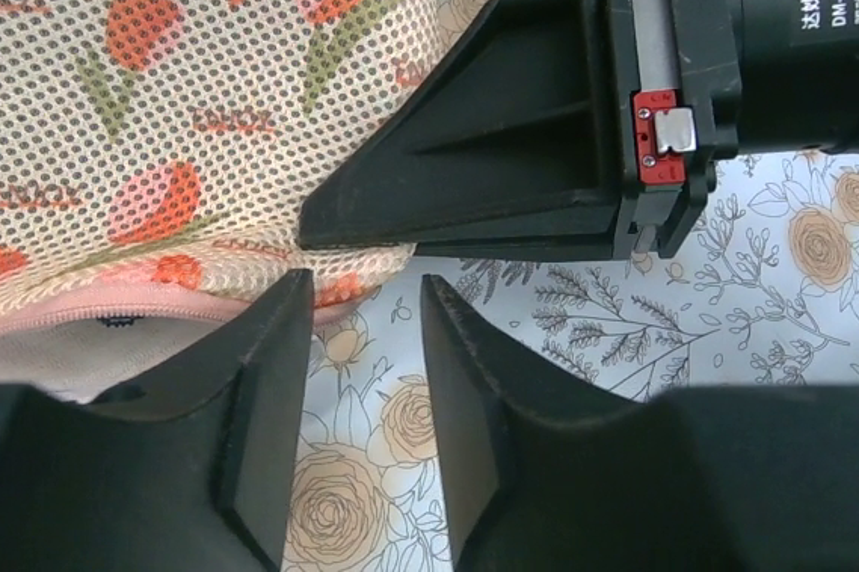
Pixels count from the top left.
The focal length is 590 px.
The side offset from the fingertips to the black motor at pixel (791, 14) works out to 9.0 cm to the right.
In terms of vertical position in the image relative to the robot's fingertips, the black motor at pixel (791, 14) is further up.
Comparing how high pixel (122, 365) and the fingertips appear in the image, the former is lower.
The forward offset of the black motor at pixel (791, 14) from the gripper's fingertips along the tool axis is 3.0 cm.
